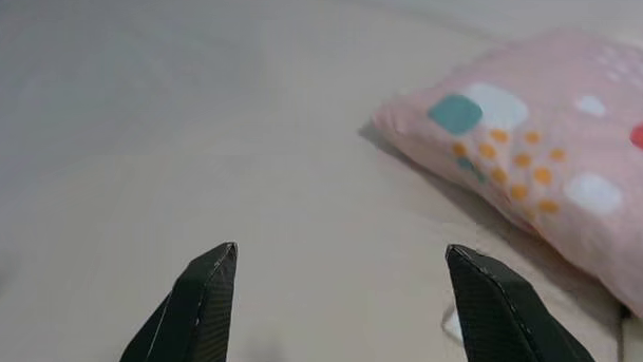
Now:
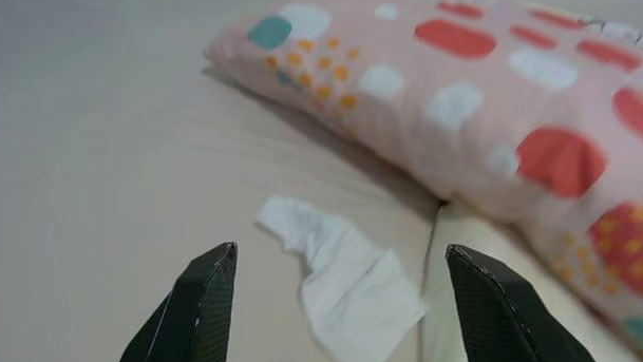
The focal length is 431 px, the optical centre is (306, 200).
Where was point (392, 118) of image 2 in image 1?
[603, 235]
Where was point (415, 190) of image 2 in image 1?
[597, 295]
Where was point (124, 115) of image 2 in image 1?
[289, 179]
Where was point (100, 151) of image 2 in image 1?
[274, 222]
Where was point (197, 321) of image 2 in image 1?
on the gripper
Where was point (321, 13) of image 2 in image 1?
[515, 100]
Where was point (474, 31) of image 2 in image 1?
out of view
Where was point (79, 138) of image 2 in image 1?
[251, 204]
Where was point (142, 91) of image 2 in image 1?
[301, 150]
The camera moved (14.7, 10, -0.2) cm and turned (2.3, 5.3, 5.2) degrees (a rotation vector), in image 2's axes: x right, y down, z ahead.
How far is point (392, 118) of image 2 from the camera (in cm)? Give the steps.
In image 1: (603, 235)
Lens distortion: small
Without the rotation = (603, 235) rotated by (-2.3, -5.3, -5.2) degrees = (551, 226)
Shift in x = 551 - 392 = 159 px
Pixels from centre = 551 - 306 = 245 px
Depth = (focal length * move right - pixels from centre * move ahead) / shift = (431 * 14.7 - 245 * (-0.2)) / 159 = (6335.7 - (-49)) / 159 = 6384.7 / 159 = 40.2 cm
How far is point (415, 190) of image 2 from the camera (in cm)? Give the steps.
In image 1: (597, 295)
Lens distortion: small
Without the rotation = (597, 295) rotated by (-2.3, -5.3, -5.2) degrees = (552, 284)
Shift in x = 552 - 415 = 137 px
Pixels from centre = 552 - 306 = 246 px
Depth = (focal length * move right - pixels from centre * move ahead) / shift = (431 * 14.7 - 246 * (-0.2)) / 137 = (6335.7 - (-49.2)) / 137 = 6384.9 / 137 = 46.6 cm
